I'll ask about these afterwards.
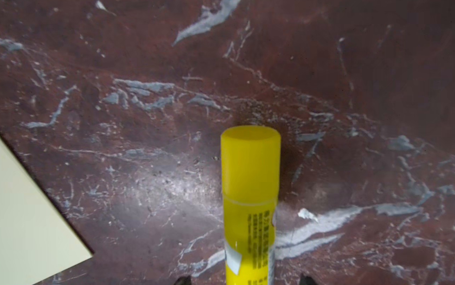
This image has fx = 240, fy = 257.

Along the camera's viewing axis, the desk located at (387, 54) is 3.8 inches out.
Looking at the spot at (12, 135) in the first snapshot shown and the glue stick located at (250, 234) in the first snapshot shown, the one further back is the spot at (12, 135) in the first snapshot shown.
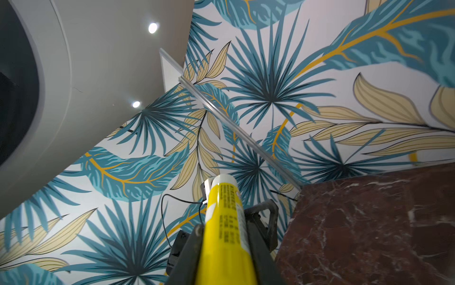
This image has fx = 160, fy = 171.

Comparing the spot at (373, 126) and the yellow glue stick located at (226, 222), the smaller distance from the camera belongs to the yellow glue stick located at (226, 222).
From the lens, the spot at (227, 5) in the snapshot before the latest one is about 4.0 inches away.
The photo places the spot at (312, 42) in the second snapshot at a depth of 19.1 inches.
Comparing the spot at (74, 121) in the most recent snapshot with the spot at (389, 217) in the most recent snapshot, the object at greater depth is the spot at (74, 121) in the most recent snapshot.
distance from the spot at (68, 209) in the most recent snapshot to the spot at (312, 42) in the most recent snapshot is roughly 39.9 inches
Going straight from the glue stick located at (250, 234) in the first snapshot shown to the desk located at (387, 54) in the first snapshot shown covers 3.6 inches.
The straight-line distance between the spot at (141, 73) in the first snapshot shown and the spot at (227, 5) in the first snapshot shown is 1.9 inches.
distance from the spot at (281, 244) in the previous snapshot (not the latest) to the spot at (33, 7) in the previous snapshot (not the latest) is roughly 6.3 inches
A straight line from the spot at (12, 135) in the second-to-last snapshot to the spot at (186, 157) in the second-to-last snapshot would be 3.7 inches long.
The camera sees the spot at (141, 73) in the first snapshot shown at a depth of 4.5 inches.
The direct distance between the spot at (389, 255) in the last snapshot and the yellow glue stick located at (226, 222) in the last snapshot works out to 23.9 inches.
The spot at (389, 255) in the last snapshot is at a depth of 16.7 inches.
